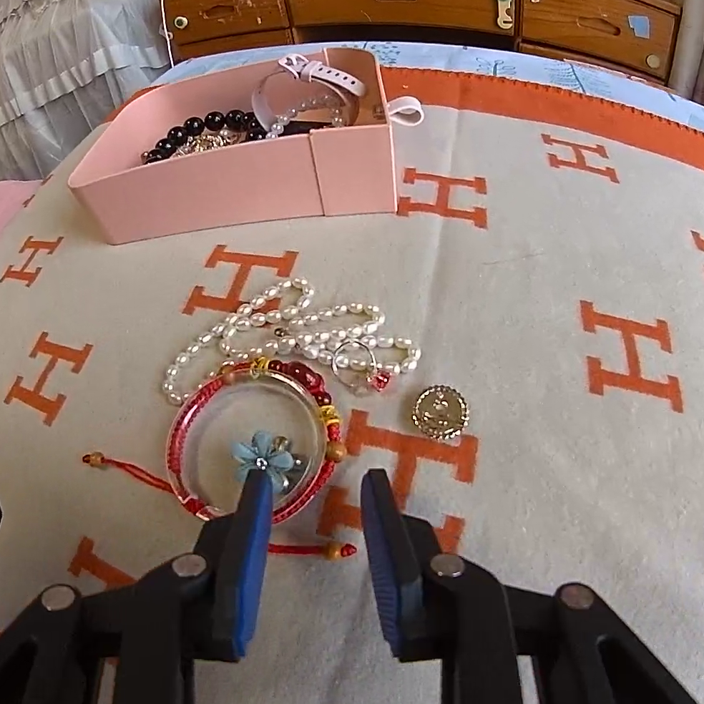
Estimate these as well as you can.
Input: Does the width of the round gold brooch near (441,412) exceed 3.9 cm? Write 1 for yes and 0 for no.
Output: 0
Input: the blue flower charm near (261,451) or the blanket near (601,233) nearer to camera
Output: the blue flower charm
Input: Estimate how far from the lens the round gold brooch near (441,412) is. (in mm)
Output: approx. 142 mm
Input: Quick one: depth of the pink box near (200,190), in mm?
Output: approx. 198 mm
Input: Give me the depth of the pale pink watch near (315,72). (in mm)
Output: approx. 201 mm
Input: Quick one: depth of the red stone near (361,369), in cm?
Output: approx. 15.9 cm
